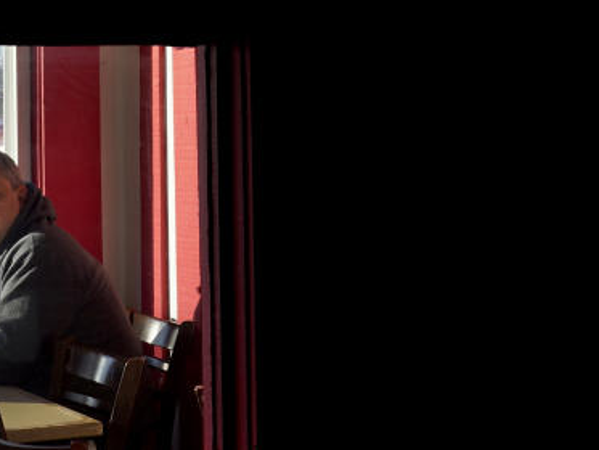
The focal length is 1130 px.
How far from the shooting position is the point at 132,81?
544cm

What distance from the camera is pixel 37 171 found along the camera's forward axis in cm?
553

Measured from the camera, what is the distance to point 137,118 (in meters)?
5.46

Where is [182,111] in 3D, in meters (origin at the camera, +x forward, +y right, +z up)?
(4.67, -0.49, 0.47)

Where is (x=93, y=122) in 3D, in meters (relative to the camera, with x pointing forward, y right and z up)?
(5.57, -1.02, 0.50)

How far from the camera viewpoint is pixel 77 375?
13.8 ft

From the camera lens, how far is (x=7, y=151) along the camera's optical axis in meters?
5.33

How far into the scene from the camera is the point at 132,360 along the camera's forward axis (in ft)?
12.8

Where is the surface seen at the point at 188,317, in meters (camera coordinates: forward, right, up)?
(4.75, -0.46, -0.38)

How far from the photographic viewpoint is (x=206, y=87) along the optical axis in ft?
7.09

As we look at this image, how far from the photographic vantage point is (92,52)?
5.72 meters

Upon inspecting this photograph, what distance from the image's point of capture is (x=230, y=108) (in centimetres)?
213
